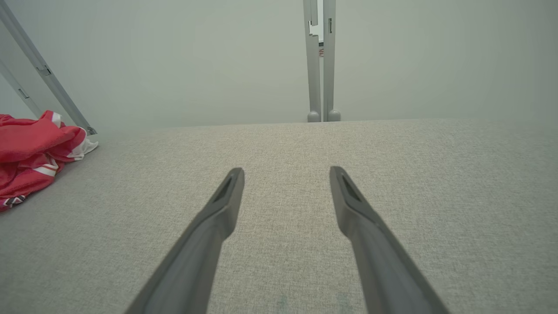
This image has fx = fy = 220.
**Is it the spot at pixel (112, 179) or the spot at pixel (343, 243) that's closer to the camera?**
the spot at pixel (343, 243)

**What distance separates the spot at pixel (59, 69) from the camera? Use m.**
approx. 0.783 metres

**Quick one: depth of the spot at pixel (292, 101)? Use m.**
approx. 0.711 metres

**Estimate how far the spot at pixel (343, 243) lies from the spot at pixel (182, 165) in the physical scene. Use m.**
approx. 0.264 metres

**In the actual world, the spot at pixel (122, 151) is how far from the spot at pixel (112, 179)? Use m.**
approx. 0.100 metres

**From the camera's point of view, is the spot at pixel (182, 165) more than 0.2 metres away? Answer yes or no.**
yes

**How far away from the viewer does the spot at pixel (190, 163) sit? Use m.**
approx. 0.344 metres

